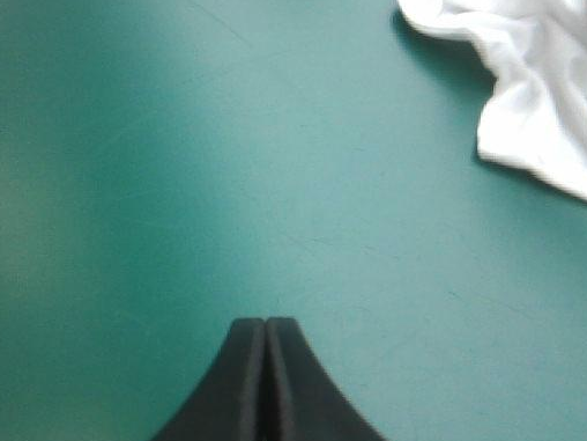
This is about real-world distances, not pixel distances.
How far off is the point at (154,323) from the point at (288,205)?
12.0 centimeters

Would you say the point at (154,323) is behind the point at (294,345), depth-wise, from the camera's view?
Yes

Depth estimate for the point at (526,184), please.
40.3 centimeters

From where this photo was taken, how far away is the point at (257,203)?
40.1 centimeters

